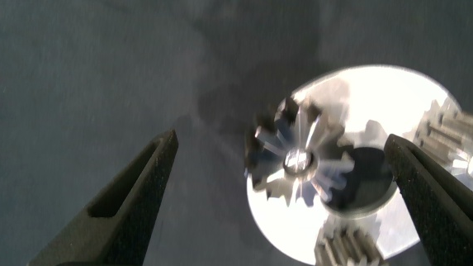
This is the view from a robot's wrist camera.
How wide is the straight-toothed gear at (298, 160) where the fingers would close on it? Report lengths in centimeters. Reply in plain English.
The straight-toothed gear at (298, 160) measures 4.4cm across.
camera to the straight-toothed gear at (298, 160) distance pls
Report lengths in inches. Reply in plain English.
From the viewpoint of this photo, the straight-toothed gear at (298, 160) is 4.8in away.
